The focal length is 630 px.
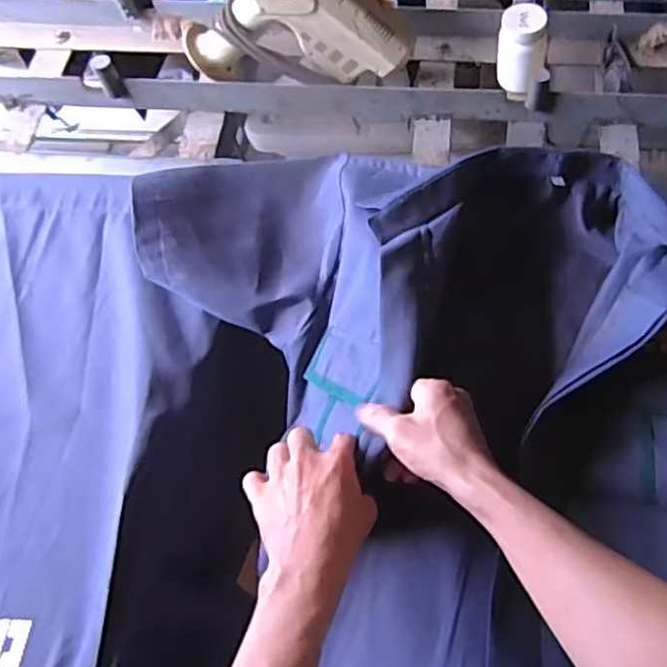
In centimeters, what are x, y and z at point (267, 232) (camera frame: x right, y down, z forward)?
(-6.5, -11.1, 71.3)

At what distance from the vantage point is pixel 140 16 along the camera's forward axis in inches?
37.95

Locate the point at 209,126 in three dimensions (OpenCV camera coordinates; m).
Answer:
(-0.155, -0.275, 0.882)

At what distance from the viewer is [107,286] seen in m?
0.774

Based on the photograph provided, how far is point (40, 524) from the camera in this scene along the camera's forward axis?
2.156ft

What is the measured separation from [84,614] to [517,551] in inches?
15.82

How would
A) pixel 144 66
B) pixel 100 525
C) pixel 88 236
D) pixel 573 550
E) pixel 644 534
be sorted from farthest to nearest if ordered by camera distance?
pixel 144 66 → pixel 88 236 → pixel 100 525 → pixel 644 534 → pixel 573 550

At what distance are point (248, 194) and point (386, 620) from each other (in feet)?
1.493

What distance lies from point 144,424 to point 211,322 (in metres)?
0.132

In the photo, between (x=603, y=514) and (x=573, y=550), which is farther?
(x=603, y=514)

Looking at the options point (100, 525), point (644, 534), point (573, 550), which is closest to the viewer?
point (573, 550)

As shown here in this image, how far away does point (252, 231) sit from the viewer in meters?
0.710

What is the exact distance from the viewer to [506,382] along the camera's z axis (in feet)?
1.986

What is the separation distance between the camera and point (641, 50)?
0.814 meters

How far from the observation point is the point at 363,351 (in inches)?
24.70

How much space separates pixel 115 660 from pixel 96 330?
33.1 centimetres

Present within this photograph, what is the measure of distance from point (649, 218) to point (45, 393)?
2.154ft

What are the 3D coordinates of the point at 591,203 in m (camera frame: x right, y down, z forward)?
(0.290, -0.146, 0.667)

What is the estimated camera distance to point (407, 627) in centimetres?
55.9

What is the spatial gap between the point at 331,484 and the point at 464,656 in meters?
0.204

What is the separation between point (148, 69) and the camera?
4.805ft

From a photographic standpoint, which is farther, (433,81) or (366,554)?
(433,81)

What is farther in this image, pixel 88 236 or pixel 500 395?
pixel 88 236
